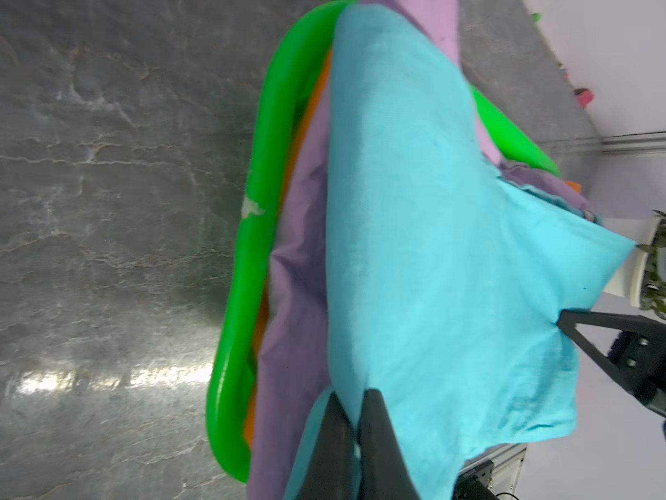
Is the separation between the teal cloth at pixel [421, 216] and the camera under 8 inches?
[1] No [2] Yes
2
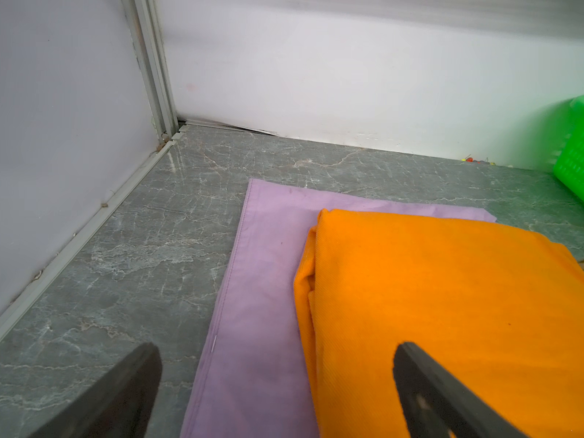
Is the separation between the spot at [464, 42] and the camera under 7 inches?
[1] Yes [2] No
2
